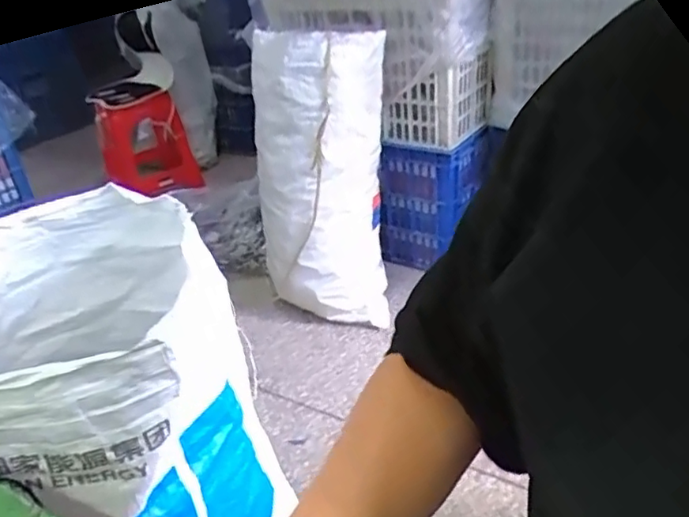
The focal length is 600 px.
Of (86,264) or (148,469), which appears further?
(86,264)

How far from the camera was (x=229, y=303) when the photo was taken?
29.48 inches

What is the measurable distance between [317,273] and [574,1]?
0.964 metres

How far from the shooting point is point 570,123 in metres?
0.254

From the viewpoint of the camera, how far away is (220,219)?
78.59 inches

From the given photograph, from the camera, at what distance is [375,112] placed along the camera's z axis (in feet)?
5.223

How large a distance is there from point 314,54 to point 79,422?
107.1cm

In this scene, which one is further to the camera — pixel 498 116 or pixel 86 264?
pixel 498 116

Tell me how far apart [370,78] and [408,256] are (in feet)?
2.131

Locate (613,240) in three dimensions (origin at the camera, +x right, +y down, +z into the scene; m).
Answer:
(0.116, -0.008, 0.258)

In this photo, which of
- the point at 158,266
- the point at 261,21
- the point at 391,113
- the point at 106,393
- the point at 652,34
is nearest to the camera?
the point at 652,34

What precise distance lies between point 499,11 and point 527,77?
200 millimetres

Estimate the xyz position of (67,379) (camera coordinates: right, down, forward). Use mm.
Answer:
(-234, 103, 505)

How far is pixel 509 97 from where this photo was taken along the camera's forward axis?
1.746 meters

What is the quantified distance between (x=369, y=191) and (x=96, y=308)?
93.7 cm

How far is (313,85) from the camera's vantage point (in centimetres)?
141.2

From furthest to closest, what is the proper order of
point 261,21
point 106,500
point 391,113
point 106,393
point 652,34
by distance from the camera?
point 391,113, point 261,21, point 106,500, point 106,393, point 652,34

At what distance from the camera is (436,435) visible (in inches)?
14.49

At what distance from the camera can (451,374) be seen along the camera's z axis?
0.325 meters

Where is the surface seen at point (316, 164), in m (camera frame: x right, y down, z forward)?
(-0.070, -0.235, 1.485)

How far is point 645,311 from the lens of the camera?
0.842 feet

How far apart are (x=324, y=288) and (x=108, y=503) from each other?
1.114 m

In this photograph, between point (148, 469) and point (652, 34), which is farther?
point (148, 469)
